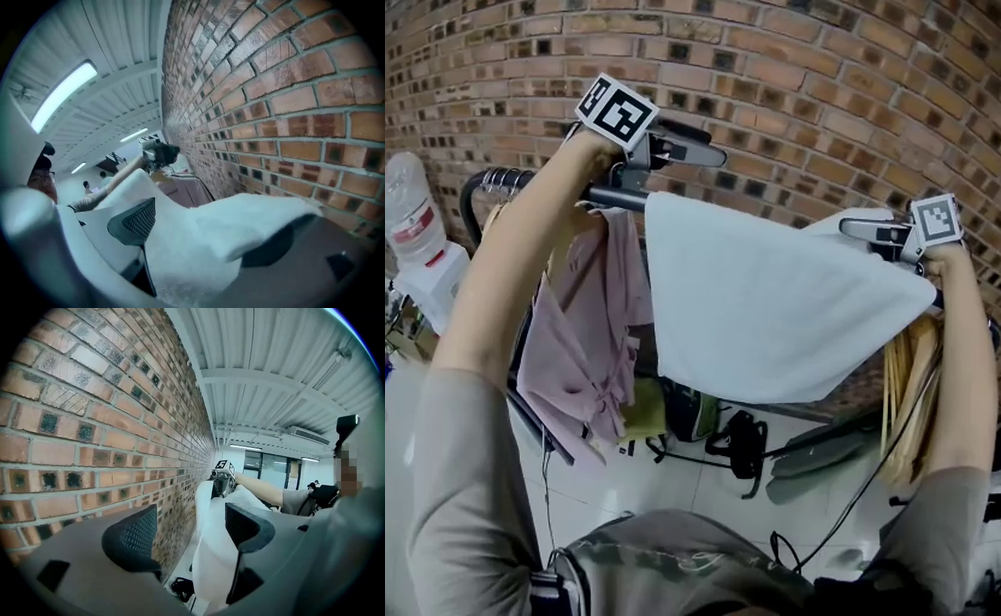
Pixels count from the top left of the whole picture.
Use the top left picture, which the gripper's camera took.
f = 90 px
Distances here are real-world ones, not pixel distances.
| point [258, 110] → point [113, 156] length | 655 centimetres |
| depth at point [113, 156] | 441 centimetres |
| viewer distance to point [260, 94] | 19 centimetres |
